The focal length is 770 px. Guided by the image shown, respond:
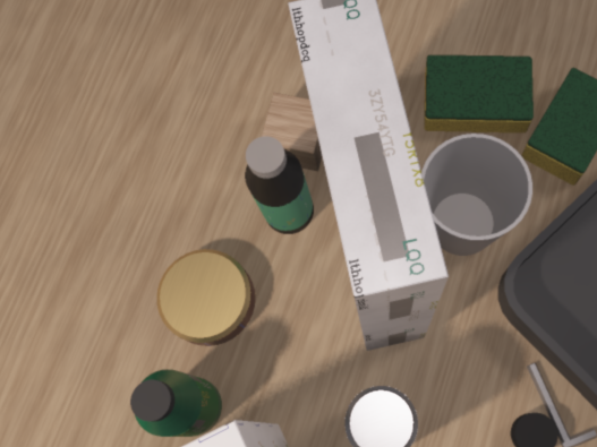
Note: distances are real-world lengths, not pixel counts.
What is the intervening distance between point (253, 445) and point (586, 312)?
0.34 meters

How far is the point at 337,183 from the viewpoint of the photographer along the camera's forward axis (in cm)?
44.8

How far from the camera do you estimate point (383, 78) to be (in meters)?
0.46

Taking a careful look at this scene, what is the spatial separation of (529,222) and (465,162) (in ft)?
0.34

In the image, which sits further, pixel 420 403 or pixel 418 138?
pixel 418 138

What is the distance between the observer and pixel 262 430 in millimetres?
584

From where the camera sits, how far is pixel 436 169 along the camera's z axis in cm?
65.2

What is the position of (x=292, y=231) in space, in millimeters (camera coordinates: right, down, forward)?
(-5, 7, 730)

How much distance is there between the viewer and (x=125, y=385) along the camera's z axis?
0.72 metres

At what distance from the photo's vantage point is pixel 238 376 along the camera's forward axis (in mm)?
709

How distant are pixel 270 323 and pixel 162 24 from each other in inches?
13.17

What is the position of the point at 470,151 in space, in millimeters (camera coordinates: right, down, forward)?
(146, -61, 647)

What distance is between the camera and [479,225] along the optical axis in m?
0.72

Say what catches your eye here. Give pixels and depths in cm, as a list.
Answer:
- sponge [478, 93]: 71.7 cm
- bottle [176, 404]: 59.4 cm

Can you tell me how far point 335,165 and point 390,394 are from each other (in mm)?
197

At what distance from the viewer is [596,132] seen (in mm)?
690
